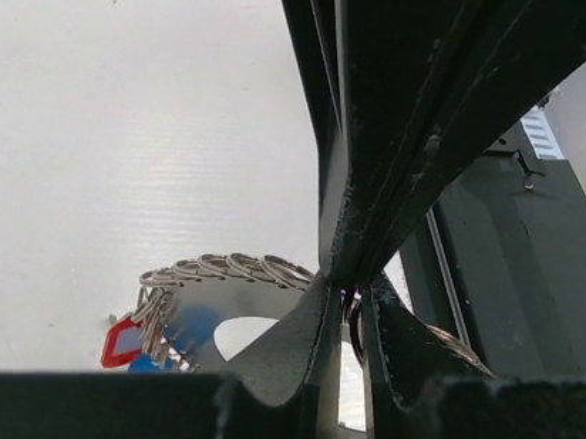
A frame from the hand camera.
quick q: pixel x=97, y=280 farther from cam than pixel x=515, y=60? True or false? true
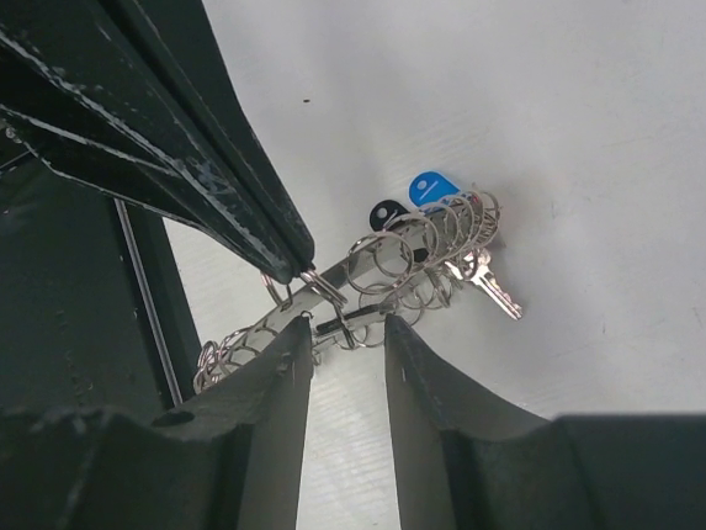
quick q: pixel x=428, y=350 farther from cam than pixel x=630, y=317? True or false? false
